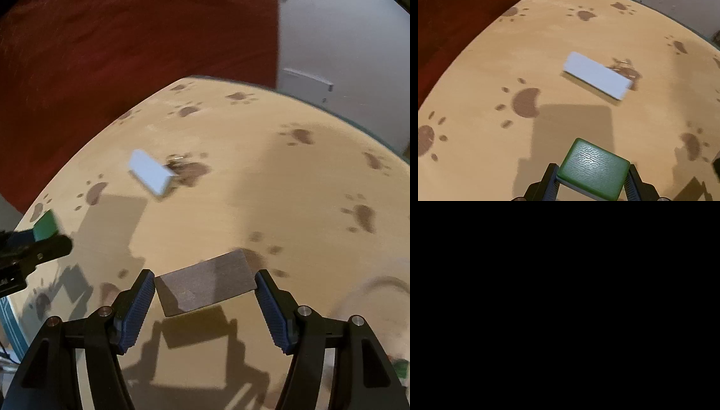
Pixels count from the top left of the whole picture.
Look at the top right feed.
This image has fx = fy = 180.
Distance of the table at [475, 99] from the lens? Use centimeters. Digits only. 19.7
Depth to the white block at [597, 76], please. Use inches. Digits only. 8.9
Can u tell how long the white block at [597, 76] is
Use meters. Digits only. 0.091
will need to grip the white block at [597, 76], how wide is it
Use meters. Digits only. 0.032
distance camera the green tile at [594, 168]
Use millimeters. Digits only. 101
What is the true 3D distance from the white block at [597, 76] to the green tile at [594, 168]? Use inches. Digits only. 6.0
